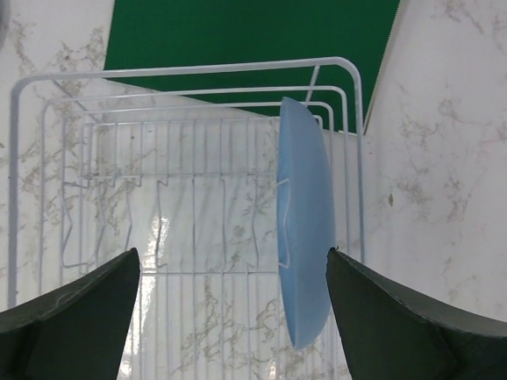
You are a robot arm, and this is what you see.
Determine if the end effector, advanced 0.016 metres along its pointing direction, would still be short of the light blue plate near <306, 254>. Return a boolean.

True

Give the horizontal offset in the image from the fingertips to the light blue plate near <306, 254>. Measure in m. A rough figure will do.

From here, 0.04 metres right.

